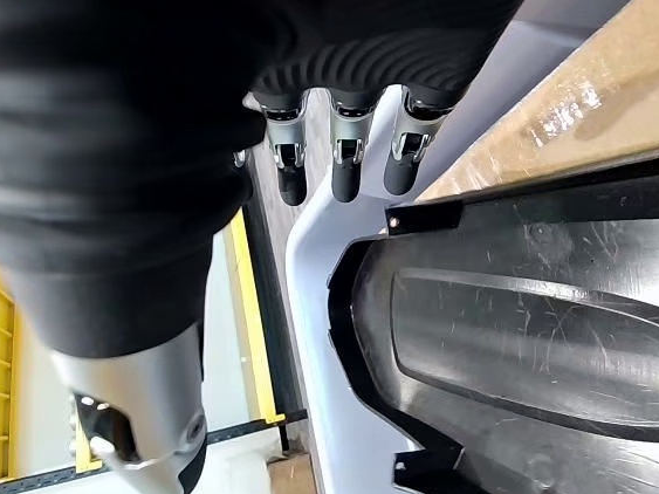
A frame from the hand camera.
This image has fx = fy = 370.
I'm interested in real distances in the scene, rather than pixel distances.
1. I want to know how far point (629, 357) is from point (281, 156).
~14.9 centimetres
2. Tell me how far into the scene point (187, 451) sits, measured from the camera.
~7.3 centimetres
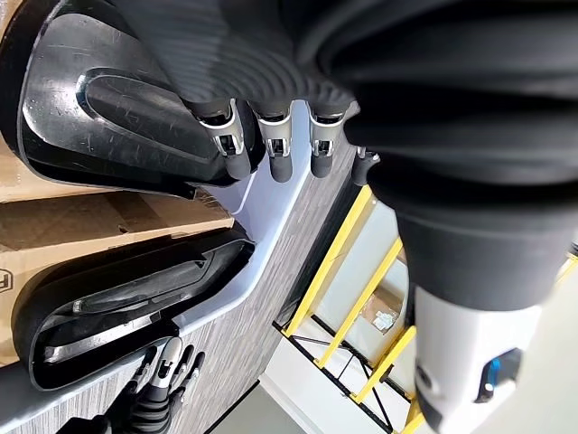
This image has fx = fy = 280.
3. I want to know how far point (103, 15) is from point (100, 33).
~1.4 centimetres
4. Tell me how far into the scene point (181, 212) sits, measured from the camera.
~39.0 centimetres
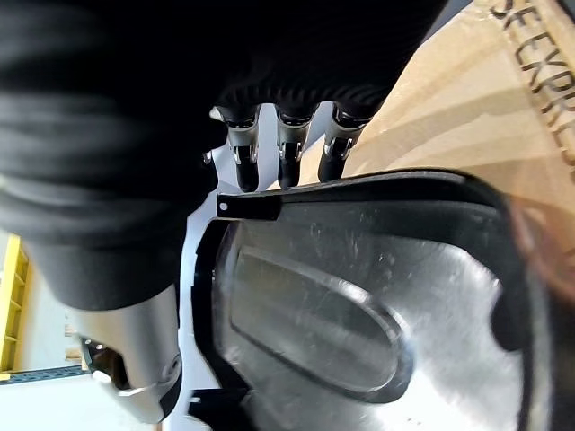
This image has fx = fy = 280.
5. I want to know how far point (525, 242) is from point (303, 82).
~8.4 centimetres
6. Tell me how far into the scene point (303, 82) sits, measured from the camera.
~6.5 centimetres
